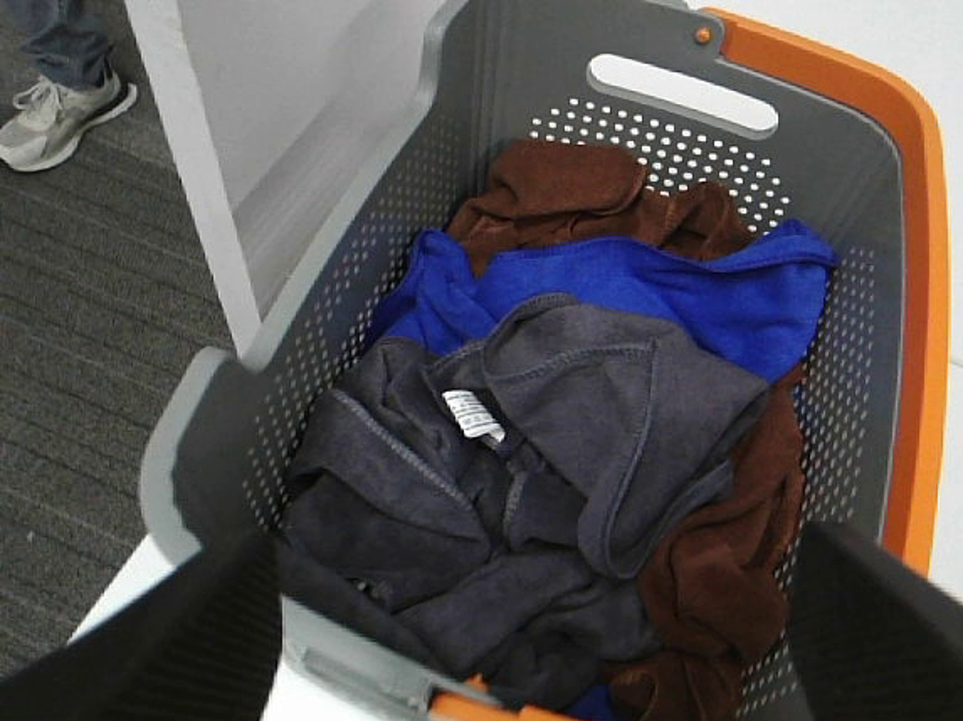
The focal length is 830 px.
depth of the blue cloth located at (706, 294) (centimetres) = 51
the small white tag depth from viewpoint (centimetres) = 40
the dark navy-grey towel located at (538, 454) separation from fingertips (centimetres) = 30
